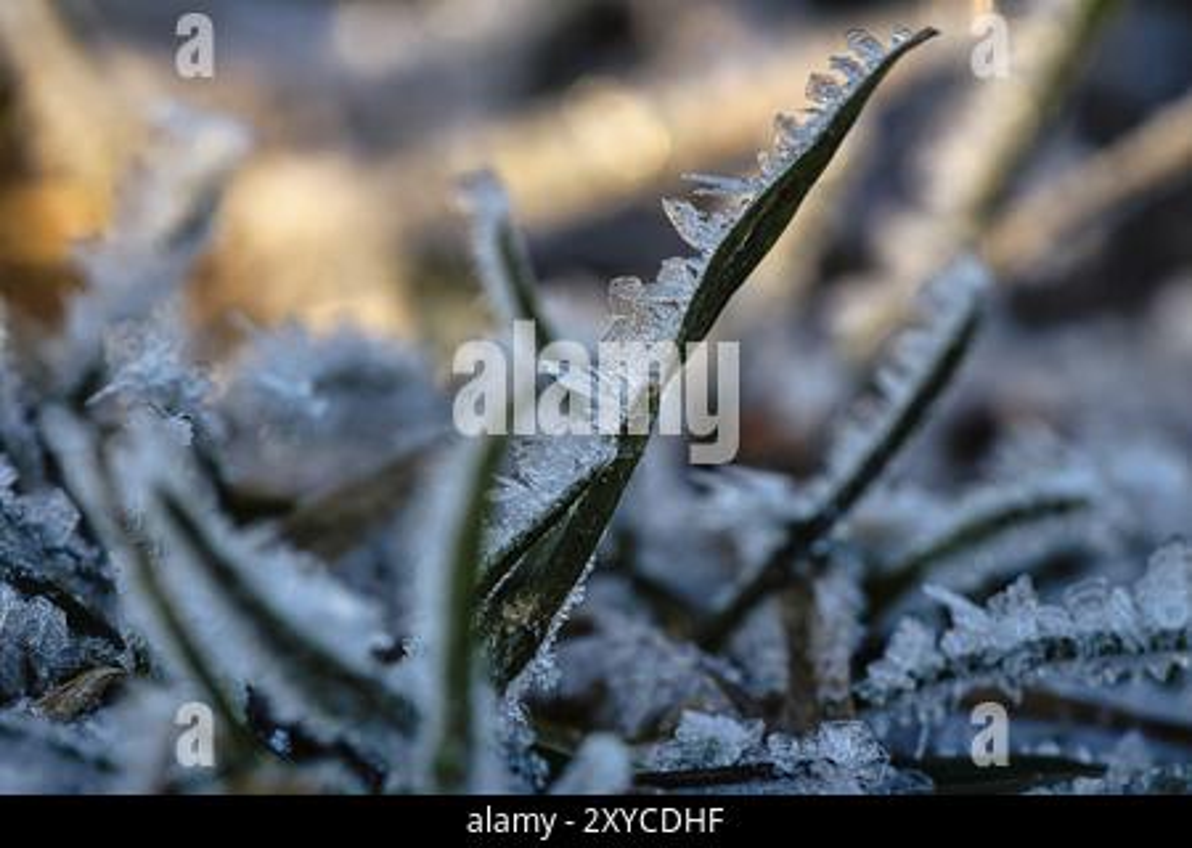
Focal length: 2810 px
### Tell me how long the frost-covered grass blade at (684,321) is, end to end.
1.8 inches

